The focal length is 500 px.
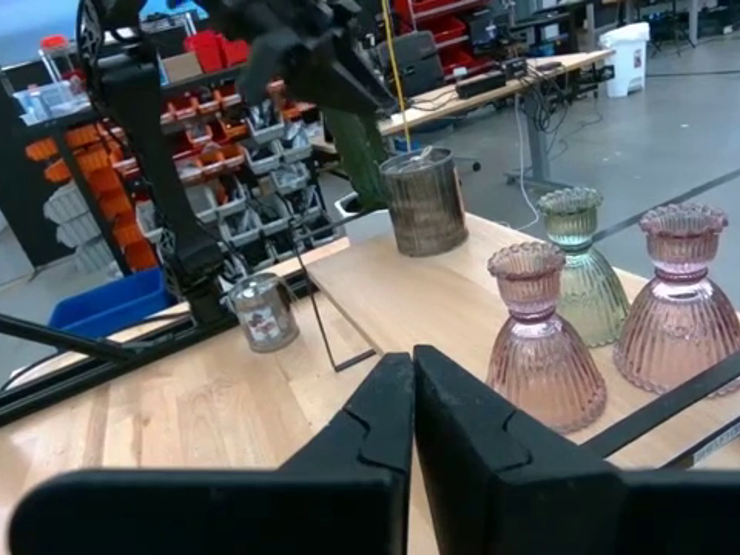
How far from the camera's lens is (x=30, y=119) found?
2484mm

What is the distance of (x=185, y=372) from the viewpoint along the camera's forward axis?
2.361 ft

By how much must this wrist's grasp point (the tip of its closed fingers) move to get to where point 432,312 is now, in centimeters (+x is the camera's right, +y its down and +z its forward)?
(4.2, 0.9, 30.5)

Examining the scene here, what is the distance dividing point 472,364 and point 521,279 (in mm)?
103

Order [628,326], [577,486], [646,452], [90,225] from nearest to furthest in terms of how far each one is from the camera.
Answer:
[577,486] → [646,452] → [628,326] → [90,225]

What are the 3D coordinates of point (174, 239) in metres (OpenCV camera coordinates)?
(-0.281, -0.054, 0.714)

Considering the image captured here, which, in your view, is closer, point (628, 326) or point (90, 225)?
point (628, 326)

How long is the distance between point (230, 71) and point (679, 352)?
2.26m

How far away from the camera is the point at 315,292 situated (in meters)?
0.84

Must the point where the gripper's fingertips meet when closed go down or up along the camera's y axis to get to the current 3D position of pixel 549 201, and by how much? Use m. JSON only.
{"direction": "up", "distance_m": 0.069}

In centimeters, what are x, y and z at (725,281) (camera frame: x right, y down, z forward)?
(137.2, 1.4, 194.5)

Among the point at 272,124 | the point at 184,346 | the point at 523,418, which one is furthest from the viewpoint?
the point at 272,124

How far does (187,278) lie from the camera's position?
0.75 m

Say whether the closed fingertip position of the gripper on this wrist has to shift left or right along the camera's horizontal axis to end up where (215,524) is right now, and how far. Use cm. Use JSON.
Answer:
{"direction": "left", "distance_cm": 2.0}

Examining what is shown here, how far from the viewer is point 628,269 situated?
2.12 meters

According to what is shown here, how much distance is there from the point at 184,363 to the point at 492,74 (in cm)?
245.6

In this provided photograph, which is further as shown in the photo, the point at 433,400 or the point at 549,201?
the point at 549,201

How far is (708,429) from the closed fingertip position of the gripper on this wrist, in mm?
220

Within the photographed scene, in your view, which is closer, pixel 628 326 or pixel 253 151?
pixel 628 326

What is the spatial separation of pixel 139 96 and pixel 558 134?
402.3 cm

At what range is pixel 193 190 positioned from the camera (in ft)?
7.68

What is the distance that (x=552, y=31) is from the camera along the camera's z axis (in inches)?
164.45

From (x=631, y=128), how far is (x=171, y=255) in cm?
393.9

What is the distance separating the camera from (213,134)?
2.31m

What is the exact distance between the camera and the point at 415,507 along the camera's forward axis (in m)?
0.42

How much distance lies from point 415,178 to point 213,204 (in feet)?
6.83

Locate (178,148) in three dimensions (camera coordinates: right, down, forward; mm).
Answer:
(-886, -594, 2291)
